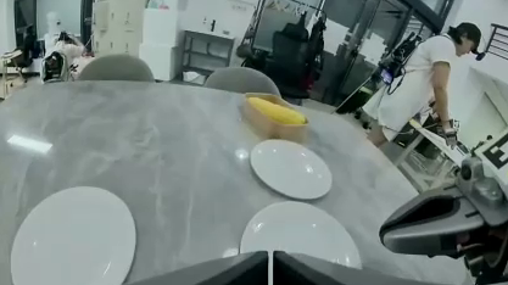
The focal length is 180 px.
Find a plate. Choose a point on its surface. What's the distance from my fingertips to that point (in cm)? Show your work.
Where the fingertips would meet: at (282, 247), depth ≈ 11.0 cm
Plate: at (283, 165), depth ≈ 33.2 cm
Ahead = object depth − fingertip depth = 33.2 − 11.0 = 22.2 cm
Right of the fingertips ≈ 1.6 cm
Down from the fingertips ≈ -5.0 cm
Distance = √(ahead² + right² + down²) = √(22.2² + 1.6² + (-5.0)²) = 22.8 cm
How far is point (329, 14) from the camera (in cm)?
253.8
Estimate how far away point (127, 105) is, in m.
0.350
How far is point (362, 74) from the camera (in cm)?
322.3
